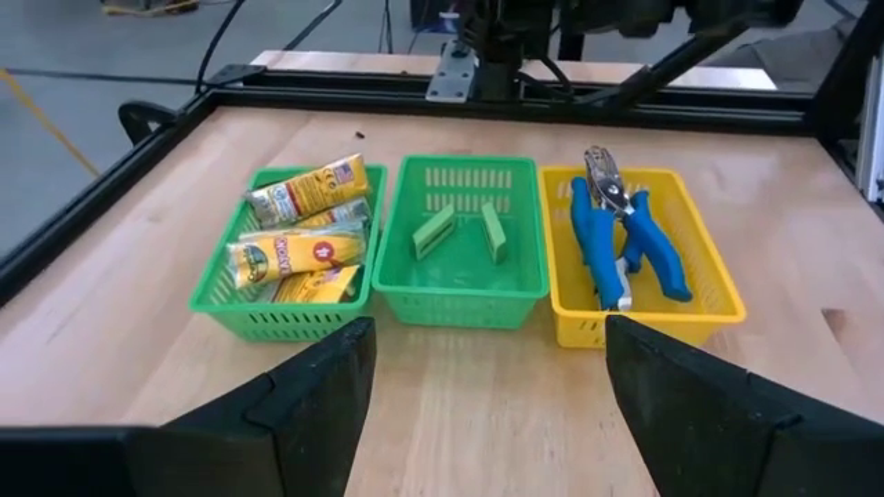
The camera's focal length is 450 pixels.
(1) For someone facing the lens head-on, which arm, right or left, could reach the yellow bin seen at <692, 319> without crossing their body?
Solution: left
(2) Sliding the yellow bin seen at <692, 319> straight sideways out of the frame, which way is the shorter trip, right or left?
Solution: right
